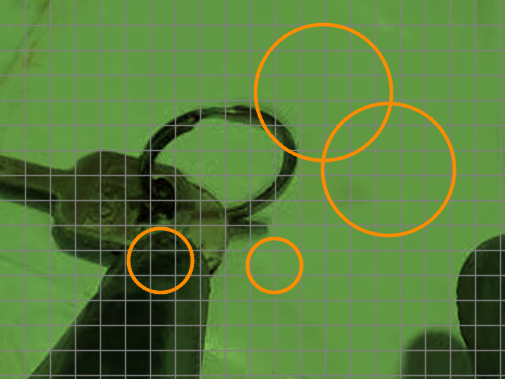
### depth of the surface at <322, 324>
Roughly 4.4 inches from the viewpoint.

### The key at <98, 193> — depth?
About 4.5 inches from the camera.

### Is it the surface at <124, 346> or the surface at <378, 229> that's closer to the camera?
The surface at <124, 346> is nearer.

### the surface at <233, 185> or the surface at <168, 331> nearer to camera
the surface at <168, 331>

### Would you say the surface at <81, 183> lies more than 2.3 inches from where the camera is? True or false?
True.

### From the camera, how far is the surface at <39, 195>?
Its depth is about 4.5 inches.

